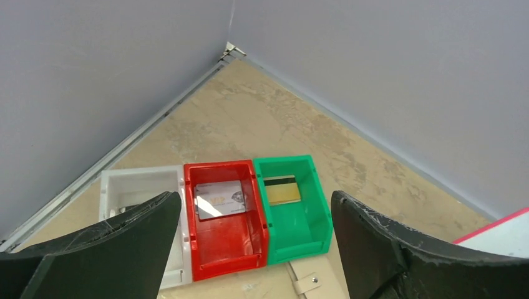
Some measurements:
Robot, how far forward along the gripper's pointing direction is the white bin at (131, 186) from your fingertips?
The forward distance from the fingertips along the gripper's axis to the white bin is 17.9 cm.
how much to nudge the hand left or right for the white bin
Centering the tool tip on the white bin calls for a sideways translation of 22.3 cm to the left.
